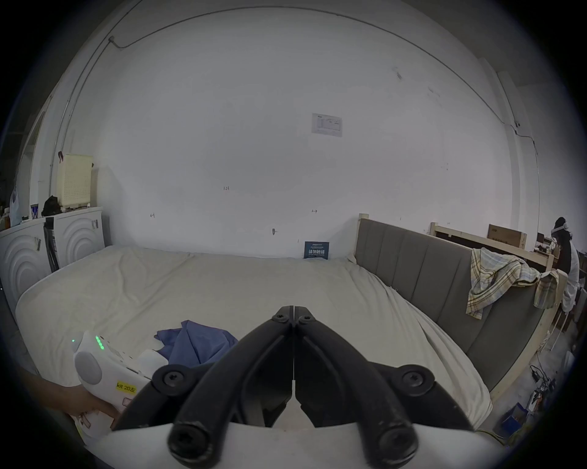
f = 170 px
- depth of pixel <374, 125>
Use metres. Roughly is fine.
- 1.10 metres
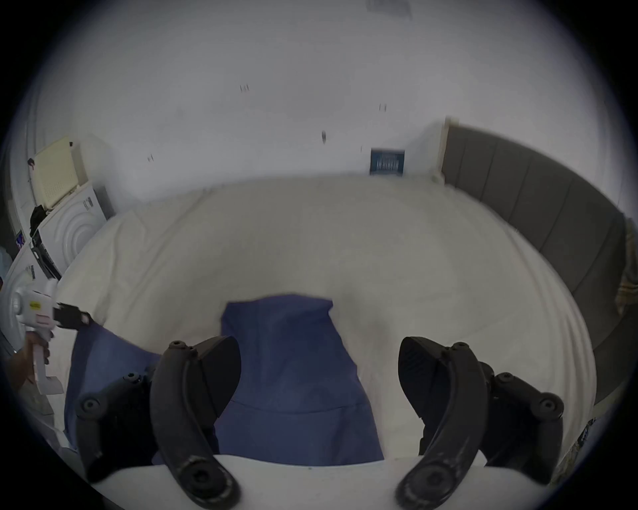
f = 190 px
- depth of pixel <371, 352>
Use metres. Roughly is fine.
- 0.22 metres
